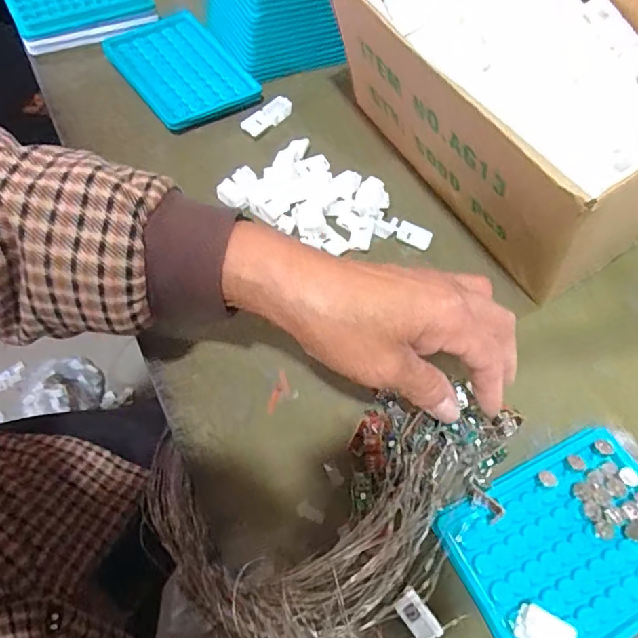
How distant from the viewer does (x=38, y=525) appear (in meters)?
0.408

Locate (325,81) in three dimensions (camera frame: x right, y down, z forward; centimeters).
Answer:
(0.6, -23.7, 53.9)

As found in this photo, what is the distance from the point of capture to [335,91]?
539 mm

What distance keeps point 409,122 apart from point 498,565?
31.0 centimetres

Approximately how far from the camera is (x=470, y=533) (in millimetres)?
314

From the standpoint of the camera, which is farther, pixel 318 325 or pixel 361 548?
pixel 361 548

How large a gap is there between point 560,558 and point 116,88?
54.5 cm

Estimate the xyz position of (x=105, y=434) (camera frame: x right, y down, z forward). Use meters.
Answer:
(-0.201, 0.109, 0.509)

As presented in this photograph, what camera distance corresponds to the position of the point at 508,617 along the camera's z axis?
29.4 centimetres

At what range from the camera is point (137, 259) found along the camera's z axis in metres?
0.255

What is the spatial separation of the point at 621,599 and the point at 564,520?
0.153 ft

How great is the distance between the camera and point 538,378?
385 mm

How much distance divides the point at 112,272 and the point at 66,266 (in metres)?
0.022

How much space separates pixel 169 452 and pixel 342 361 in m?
0.187

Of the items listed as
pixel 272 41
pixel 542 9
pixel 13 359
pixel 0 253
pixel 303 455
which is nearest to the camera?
pixel 0 253

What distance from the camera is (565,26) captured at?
1.405ft

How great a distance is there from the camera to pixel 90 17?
52.0 centimetres

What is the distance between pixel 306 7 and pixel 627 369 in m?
0.410

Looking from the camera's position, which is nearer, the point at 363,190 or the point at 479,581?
the point at 479,581

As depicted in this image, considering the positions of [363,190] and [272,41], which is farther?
[272,41]

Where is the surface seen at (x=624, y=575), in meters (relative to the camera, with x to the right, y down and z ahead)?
(0.172, 0.145, 0.308)

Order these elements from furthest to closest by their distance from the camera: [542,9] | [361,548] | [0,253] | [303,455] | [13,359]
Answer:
[13,359]
[542,9]
[303,455]
[361,548]
[0,253]

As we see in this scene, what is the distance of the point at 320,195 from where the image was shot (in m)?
0.433
